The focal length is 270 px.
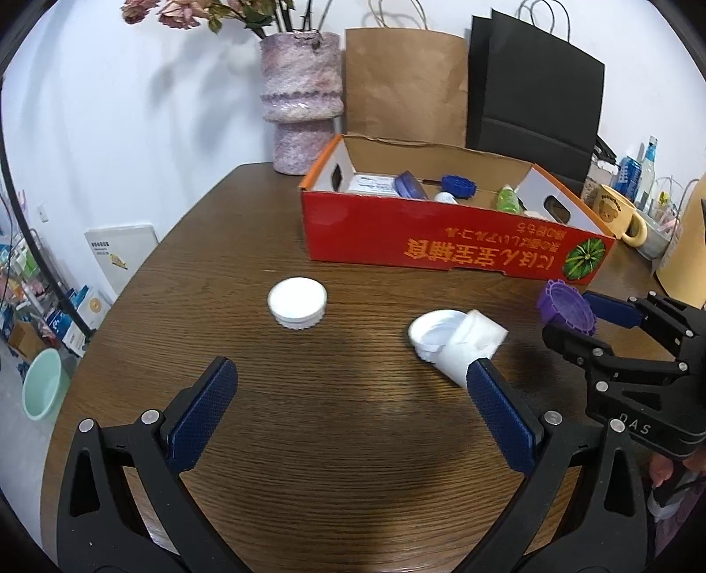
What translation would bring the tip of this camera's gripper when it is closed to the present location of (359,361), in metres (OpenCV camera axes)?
(0.006, 0.018, 0.041)

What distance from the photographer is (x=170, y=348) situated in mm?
169

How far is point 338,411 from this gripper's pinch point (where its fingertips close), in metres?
0.04

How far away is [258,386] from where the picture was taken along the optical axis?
0.505ft

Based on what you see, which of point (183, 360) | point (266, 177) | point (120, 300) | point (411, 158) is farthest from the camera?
point (266, 177)

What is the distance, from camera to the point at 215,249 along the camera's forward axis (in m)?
0.26

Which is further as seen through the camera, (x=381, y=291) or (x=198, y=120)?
(x=198, y=120)

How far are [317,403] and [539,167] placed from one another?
44.6cm

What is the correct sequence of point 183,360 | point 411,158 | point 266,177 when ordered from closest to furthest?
1. point 183,360
2. point 411,158
3. point 266,177

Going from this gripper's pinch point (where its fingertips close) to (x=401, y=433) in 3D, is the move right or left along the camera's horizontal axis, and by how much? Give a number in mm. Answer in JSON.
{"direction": "right", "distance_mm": 29}

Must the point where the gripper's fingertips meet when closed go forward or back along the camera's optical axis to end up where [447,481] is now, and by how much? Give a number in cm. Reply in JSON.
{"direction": "back", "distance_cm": 2.1}

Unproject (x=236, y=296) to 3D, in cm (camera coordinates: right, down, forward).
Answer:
(-9.5, 1.4, 21.2)

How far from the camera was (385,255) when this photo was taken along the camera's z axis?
232 millimetres

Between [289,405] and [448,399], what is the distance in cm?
9.7

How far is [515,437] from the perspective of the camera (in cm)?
6.1

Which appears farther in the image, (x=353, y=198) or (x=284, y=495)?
(x=353, y=198)

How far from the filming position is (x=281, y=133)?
1.219ft

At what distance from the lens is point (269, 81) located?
11.95 inches

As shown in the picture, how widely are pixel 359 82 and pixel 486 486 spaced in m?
0.51

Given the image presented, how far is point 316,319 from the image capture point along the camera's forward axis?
0.621ft

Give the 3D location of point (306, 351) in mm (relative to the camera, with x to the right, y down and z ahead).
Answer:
(-30, 48, 176)

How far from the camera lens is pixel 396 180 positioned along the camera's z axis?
0.865ft

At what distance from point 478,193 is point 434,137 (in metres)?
0.12

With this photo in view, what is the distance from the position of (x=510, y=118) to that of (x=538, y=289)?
0.931 ft

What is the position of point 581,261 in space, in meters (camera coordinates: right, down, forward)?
(0.240, -0.019, 0.206)

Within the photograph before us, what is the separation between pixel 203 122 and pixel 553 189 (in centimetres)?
64.6
